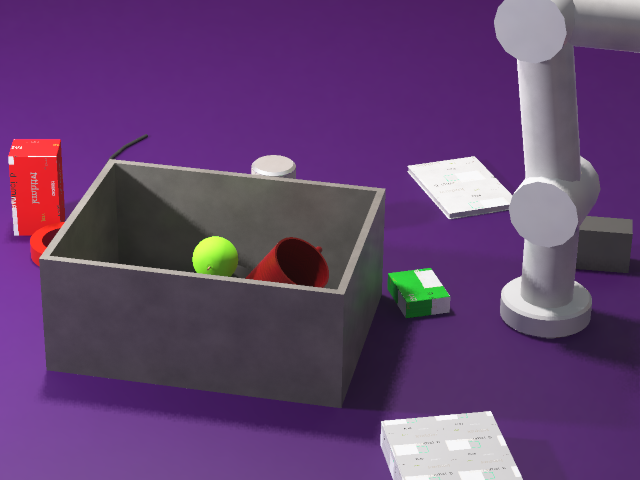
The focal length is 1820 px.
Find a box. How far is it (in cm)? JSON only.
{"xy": [36, 184], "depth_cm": 271.1}
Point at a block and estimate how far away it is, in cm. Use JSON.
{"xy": [605, 244], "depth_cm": 266.2}
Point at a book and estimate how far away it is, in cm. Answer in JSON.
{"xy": [461, 187], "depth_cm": 289.3}
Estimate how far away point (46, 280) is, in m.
2.36
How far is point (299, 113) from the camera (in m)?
3.16
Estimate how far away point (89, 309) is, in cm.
236.5
